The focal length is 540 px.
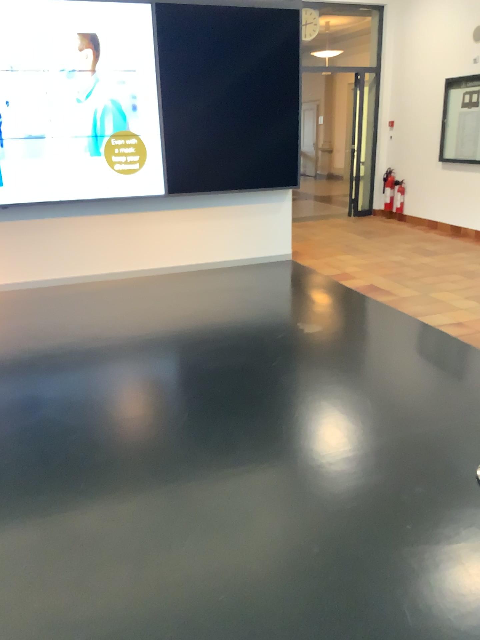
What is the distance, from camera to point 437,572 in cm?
190

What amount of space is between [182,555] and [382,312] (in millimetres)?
3064

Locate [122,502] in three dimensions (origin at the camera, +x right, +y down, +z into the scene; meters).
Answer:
(-0.50, 0.81, 2.30)

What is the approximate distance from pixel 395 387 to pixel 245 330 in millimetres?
1386

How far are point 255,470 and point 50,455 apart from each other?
3.36 feet

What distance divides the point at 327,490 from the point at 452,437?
31.7 inches

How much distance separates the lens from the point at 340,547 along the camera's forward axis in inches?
79.6

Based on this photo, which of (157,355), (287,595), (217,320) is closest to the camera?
(287,595)

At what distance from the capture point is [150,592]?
6.08 ft

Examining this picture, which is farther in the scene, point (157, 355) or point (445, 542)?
point (157, 355)

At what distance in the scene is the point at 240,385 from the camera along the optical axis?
11.0ft

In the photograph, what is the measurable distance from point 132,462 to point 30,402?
99cm

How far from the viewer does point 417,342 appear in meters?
3.91

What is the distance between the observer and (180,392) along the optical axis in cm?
327

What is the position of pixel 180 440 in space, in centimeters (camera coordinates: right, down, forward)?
(-30, 65, 276)

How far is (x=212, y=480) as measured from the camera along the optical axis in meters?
2.43

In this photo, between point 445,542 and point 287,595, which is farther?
point 445,542

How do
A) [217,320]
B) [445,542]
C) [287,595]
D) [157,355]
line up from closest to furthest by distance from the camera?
[287,595] → [445,542] → [157,355] → [217,320]

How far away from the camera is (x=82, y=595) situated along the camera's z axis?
1.85 meters

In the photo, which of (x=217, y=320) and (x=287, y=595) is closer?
(x=287, y=595)

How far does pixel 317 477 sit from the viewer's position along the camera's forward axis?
2.44 metres

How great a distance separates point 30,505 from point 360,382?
6.51 feet

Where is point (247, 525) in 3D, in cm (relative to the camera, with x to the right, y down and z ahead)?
(3, 85, 215)
